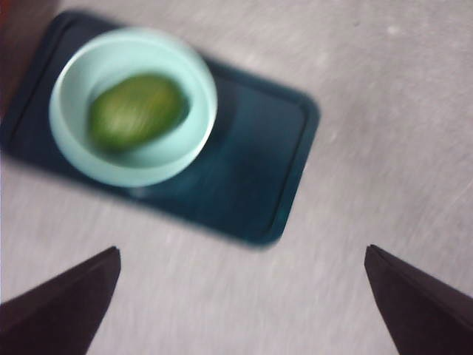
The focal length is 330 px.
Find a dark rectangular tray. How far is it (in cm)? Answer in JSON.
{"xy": [237, 190], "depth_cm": 30.9}
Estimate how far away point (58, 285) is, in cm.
9.2
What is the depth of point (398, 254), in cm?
32.0
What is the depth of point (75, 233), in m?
0.291
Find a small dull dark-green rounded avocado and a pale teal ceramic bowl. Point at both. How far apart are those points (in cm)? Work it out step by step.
Small dull dark-green rounded avocado: at (143, 106), depth ≈ 26.1 cm
Pale teal ceramic bowl: at (119, 55), depth ≈ 26.6 cm
Offset across the image ≈ 4.7 cm
Depth offset = 26.6 - 26.1 = 0.5 cm
Total distance = √(offset across the image² + depth offset²) = √(4.7² + 0.5²) = 4.7 cm
